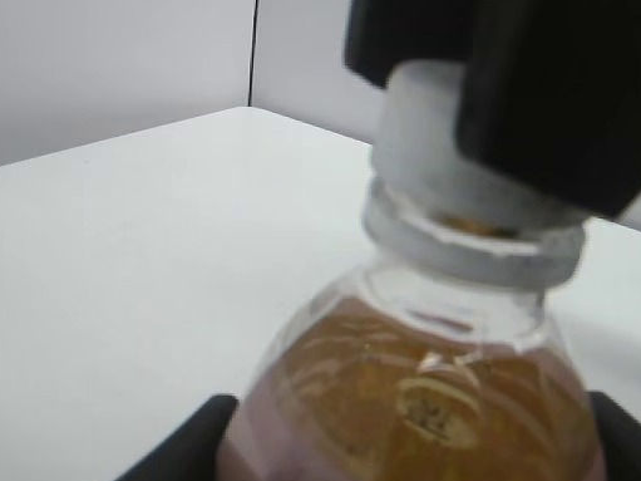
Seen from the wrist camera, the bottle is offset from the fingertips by 9 millimetres to the left.
